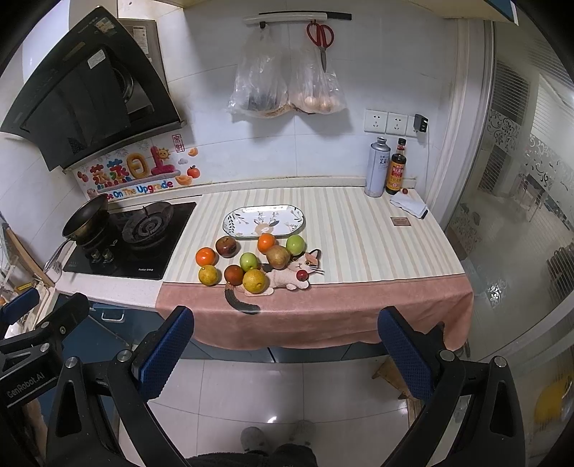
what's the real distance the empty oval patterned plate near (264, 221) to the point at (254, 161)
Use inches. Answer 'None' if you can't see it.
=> 10.6 inches.
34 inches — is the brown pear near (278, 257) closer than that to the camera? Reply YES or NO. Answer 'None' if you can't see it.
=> YES.
